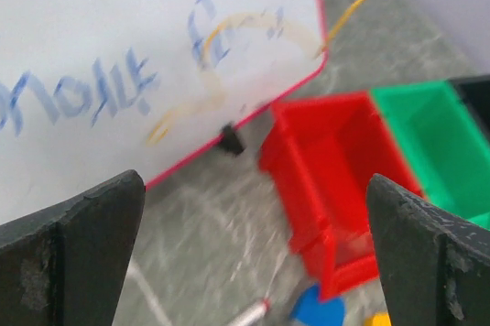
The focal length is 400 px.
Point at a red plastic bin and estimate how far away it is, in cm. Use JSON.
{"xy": [331, 146], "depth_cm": 47.2}
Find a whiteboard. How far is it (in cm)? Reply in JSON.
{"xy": [55, 87], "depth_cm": 27.7}
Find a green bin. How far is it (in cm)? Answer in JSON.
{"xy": [465, 180], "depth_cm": 46.6}
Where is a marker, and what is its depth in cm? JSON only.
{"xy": [252, 315], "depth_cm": 34.1}
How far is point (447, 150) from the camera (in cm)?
48.3
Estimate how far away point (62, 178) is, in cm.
29.7
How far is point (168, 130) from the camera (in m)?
0.352
